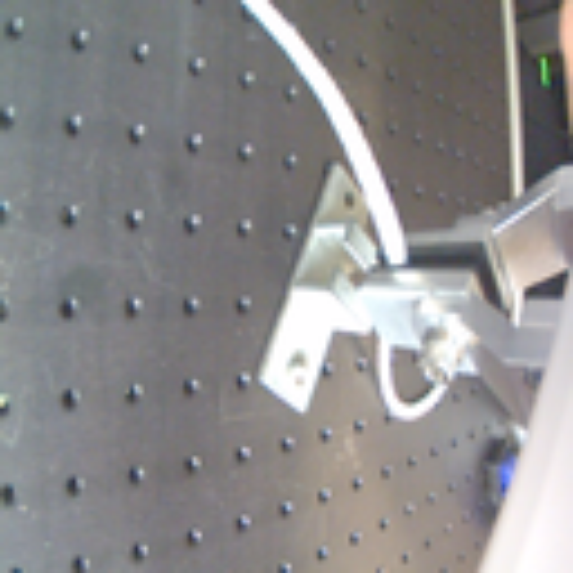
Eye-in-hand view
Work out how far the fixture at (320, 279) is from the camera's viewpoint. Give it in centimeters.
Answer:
About 19.9 centimetres
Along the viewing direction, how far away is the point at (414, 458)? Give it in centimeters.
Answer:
About 27.3 centimetres
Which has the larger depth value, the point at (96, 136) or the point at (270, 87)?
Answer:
The point at (270, 87)
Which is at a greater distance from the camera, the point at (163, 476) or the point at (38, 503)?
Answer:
The point at (163, 476)
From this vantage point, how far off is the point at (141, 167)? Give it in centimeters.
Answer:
About 16.7 centimetres
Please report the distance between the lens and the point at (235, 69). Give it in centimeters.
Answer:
About 19.1 centimetres
